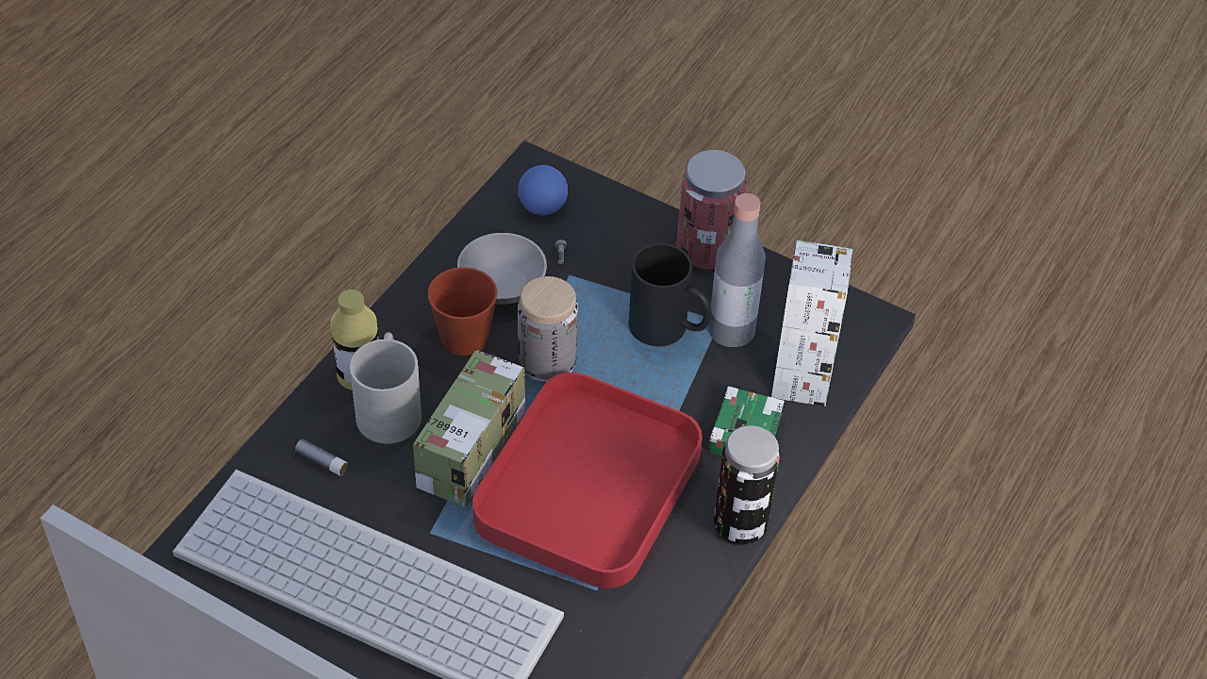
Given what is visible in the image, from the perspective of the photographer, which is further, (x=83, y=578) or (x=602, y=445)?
(x=602, y=445)

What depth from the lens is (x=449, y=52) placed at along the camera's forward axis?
3.808 metres

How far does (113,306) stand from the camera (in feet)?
10.951

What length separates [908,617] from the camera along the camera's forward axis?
2.966 meters

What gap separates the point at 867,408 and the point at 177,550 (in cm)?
146.5

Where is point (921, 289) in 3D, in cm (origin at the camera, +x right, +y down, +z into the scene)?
(58.5, -9.3, 342.3)

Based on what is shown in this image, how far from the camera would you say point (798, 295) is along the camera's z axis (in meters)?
2.161

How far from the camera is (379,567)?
2.113 meters

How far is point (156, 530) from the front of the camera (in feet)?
9.943

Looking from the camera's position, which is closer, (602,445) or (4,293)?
(602,445)

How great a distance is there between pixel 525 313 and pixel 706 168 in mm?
316

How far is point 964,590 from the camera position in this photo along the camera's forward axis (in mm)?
3001

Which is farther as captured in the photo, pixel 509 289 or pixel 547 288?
pixel 509 289

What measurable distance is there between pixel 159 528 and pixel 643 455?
1116 mm

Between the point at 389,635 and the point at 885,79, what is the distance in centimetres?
209.9

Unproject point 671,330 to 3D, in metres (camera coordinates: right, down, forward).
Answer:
(0.086, -0.011, 2.341)

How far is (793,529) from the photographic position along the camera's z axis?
3069mm
